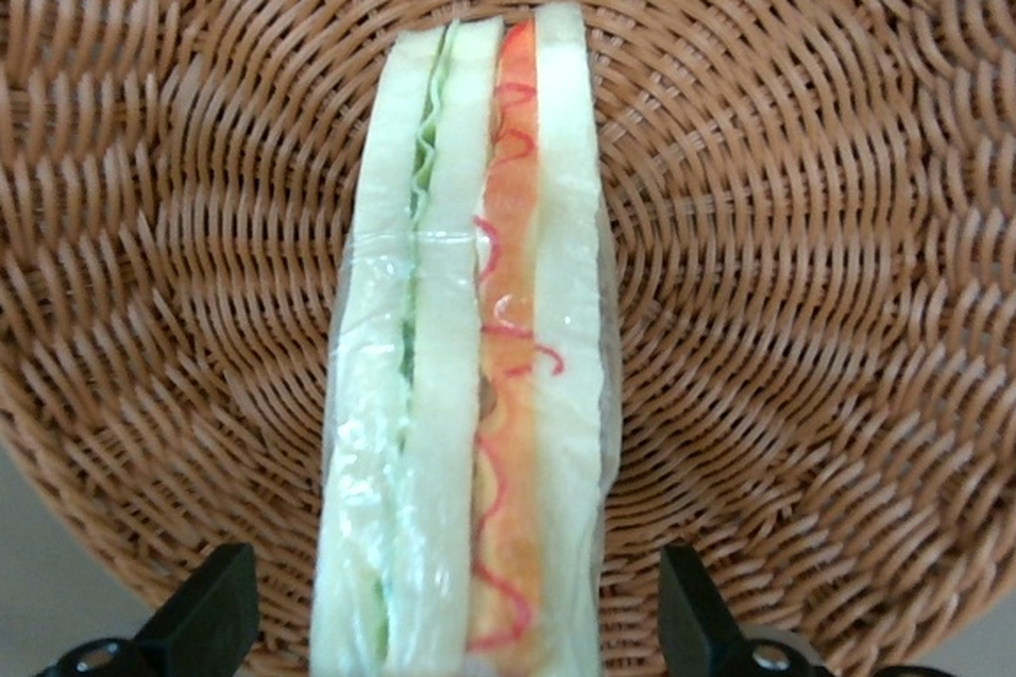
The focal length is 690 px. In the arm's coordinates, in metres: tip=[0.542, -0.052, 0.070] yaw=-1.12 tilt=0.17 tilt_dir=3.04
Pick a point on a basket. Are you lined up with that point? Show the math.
Basket: at (836, 87)
Spot straight below the gripper: (490, 445)
Offset right in the image ≈ 0.091 m
Offset up in the image ≈ 0.106 m
Image right, in the arm's axes = (cos(yaw), sin(yaw)) = (cos(-1.12), sin(-1.12)) = (0.436, -0.900)
Image up, in the arm's axes = (-sin(yaw), cos(yaw)) = (0.900, 0.436)
Move = offset right × image right + offset up × image up = 0.091 × (0.436, -0.900) + 0.106 × (0.900, 0.436) = (0.135, -0.036) m
New position = tip + move = (0.542, -0.052) + (0.135, -0.036) = (0.677, -0.088) m
Distance to move = √(0.135² + (-0.036)²) = 0.140 m
Lined up (within 0.02 m)? 0.140 ≥ 0.02, so no
